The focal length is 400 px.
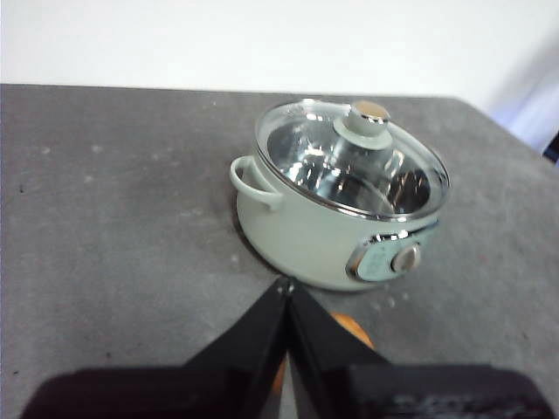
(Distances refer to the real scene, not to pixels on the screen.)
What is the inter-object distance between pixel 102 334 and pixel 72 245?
120 millimetres

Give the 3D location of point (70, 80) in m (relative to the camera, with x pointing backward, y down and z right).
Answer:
(-0.689, -0.224, -0.372)

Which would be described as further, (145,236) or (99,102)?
(99,102)

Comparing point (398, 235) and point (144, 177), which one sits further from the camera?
point (144, 177)

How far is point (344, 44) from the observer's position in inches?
34.55

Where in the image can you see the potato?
[354,331]

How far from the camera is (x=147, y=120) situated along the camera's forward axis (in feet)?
2.166

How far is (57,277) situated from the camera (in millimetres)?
406

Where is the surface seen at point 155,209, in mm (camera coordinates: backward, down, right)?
(-511, 0, -167)

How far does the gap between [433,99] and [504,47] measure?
25.8 cm

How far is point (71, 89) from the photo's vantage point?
2.211 ft

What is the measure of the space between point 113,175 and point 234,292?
0.799 feet

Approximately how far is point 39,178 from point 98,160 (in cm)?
7.8

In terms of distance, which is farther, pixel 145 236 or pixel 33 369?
pixel 145 236

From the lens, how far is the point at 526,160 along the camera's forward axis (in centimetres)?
90.7

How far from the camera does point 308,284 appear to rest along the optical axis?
458mm

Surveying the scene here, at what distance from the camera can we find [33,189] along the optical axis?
0.485 m

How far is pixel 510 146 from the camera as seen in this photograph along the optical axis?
3.117ft
